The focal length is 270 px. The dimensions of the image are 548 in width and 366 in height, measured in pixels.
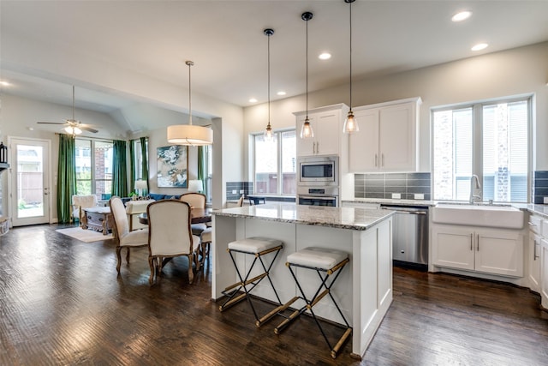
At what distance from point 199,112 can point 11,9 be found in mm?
2848

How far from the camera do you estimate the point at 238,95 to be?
528 cm

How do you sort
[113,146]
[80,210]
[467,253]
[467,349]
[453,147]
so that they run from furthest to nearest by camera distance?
1. [113,146]
2. [80,210]
3. [453,147]
4. [467,253]
5. [467,349]

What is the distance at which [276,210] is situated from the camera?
274 cm

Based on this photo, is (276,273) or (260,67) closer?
(276,273)

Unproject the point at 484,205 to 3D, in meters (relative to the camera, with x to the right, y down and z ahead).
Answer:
(2.77, 0.29, 3.51)

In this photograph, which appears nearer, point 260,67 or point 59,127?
point 260,67

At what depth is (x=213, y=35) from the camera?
312 cm

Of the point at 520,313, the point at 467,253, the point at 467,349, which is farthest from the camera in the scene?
the point at 467,253

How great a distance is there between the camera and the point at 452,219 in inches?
133

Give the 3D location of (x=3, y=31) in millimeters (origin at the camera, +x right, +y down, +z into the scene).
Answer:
(-2991, -1678, 2951)

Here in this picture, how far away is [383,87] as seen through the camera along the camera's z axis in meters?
4.32

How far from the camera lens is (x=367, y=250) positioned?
2016 mm

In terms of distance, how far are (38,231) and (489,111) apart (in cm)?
940

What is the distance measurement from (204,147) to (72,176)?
4.36m

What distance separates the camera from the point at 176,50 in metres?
3.45

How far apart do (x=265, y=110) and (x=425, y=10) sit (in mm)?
3569

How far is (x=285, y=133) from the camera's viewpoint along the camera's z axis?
5645mm

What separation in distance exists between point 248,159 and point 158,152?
3.83 m

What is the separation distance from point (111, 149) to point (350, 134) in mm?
8429

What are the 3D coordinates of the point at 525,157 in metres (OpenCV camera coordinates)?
(3.29, -0.34, 3.49)

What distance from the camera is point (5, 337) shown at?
211 cm

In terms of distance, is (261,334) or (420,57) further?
(420,57)
